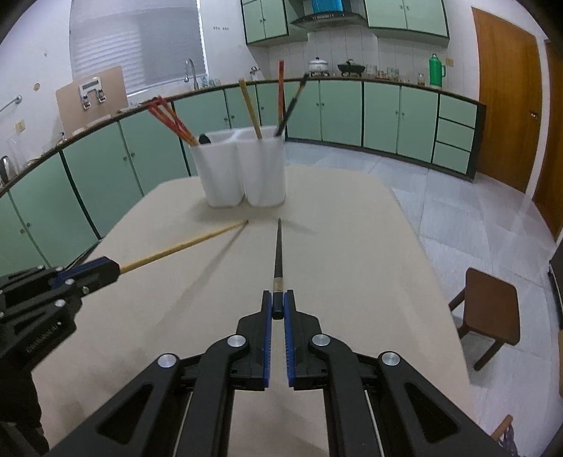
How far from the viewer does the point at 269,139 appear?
0.301 meters

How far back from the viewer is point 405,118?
5.481 feet

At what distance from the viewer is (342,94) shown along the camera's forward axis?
190.5 centimetres

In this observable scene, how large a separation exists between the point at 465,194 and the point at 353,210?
5.721ft

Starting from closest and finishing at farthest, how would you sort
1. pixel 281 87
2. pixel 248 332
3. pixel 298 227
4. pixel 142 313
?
pixel 248 332, pixel 142 313, pixel 281 87, pixel 298 227

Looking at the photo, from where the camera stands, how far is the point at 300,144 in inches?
96.83

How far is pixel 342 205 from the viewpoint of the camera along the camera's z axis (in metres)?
0.362

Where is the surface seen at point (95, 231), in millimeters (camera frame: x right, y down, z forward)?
(-1253, 0, 1134)

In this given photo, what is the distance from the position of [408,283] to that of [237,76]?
2915 mm

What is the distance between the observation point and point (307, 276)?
248mm

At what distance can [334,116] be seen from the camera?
6.913 ft

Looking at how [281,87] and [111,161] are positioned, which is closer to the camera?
[281,87]

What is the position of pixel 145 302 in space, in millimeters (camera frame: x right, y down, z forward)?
(-166, 89, 229)

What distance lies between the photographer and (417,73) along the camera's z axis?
166.6 centimetres

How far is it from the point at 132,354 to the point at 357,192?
41.7 centimetres

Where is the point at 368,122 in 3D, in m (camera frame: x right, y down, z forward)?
(0.855, -1.050, 1.929)

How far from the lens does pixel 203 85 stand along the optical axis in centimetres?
196.5

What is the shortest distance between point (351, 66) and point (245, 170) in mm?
2313

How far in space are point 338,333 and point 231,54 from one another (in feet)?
9.827

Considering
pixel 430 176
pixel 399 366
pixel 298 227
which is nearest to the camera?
pixel 399 366

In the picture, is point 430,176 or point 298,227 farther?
point 430,176

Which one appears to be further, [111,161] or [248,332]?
[111,161]

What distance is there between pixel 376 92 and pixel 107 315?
2318mm
